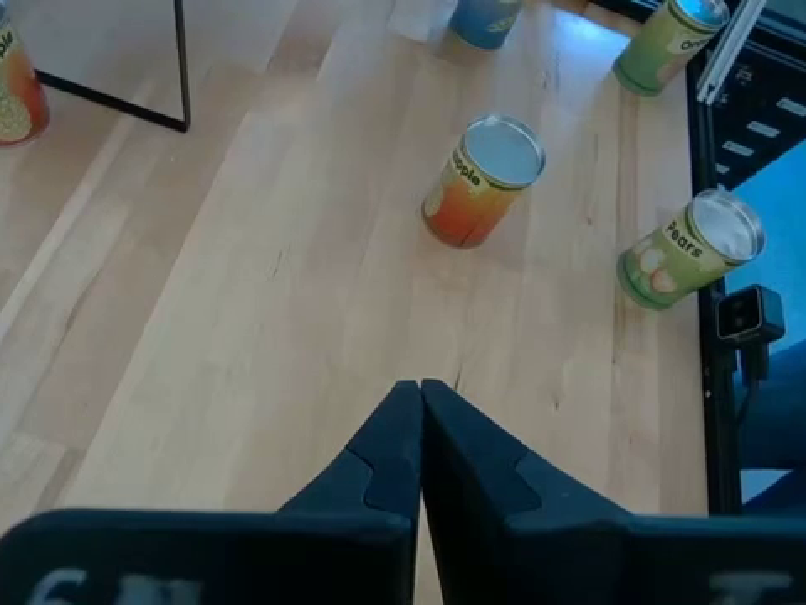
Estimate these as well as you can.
<question>teleop check: sideways distance from claw to the orange can near (496, 165)?</question>
<answer>8.8cm to the right</answer>
<question>left/right distance from the fingertips to the green-labelled can near (712, 237)</question>
<answer>26.8cm to the right</answer>
<question>Distance of the orange can near (496, 165) from the lens?</question>
<answer>40.8cm</answer>
<question>Along the gripper frame's vertical axis, how far is the orange can near (496, 165) from where the gripper points?</question>
<answer>1.6cm up</answer>
<question>Along the line the hand is pointing, how far ahead of the fingertips does the green-labelled can near (712, 237) lie?</question>
<answer>32.9cm</answer>
